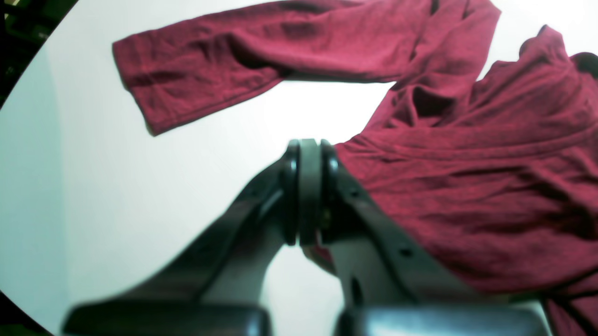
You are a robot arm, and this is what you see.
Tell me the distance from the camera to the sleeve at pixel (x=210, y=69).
0.228 metres
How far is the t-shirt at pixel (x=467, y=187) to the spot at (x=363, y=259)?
0.168 metres
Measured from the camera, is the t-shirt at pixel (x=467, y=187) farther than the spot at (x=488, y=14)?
no
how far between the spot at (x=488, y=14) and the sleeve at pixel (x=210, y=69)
0.272 metres
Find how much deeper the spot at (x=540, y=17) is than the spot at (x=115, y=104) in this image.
0.048 metres
